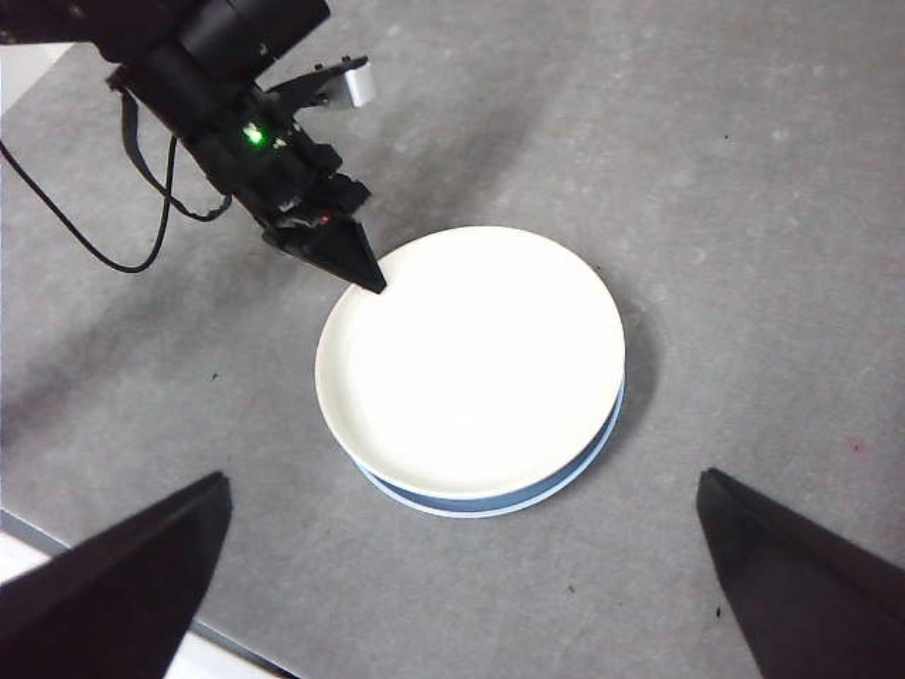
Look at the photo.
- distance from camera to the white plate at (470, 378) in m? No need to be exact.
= 0.43
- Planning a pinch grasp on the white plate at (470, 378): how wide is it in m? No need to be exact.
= 0.20
